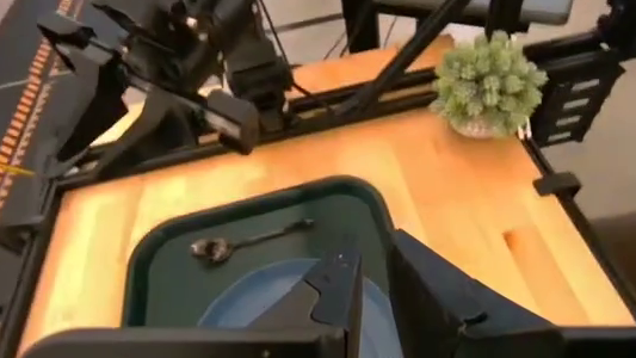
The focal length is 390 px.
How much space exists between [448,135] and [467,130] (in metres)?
0.043

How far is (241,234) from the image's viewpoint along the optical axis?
0.547 m

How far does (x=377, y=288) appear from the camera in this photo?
0.457m

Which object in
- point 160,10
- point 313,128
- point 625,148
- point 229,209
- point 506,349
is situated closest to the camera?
point 506,349

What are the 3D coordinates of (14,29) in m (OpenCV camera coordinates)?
(-2.049, -1.016, 2.756)

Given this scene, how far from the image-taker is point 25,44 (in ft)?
8.521

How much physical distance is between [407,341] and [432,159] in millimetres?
505

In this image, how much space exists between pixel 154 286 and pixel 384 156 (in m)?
0.368

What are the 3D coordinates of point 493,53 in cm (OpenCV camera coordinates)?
(22.7, -16.3, 48.5)

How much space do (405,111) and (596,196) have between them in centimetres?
109.5

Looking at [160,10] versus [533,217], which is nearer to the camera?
[160,10]

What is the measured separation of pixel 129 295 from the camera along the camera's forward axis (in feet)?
1.656

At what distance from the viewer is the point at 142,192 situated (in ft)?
2.047

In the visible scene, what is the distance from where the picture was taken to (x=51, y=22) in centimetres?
31.3

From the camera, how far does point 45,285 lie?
0.552m

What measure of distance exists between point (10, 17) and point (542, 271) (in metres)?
3.653

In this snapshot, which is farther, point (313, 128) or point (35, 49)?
point (35, 49)

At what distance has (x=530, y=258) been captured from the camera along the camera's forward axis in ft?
1.482

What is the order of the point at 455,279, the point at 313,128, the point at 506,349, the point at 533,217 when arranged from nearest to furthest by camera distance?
the point at 506,349 < the point at 455,279 < the point at 533,217 < the point at 313,128

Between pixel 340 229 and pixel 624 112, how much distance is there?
1.603 meters

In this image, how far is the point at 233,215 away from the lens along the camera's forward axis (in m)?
0.567

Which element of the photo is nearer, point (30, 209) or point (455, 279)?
point (455, 279)

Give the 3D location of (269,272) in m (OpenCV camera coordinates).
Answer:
(-0.062, 0.121, 0.505)
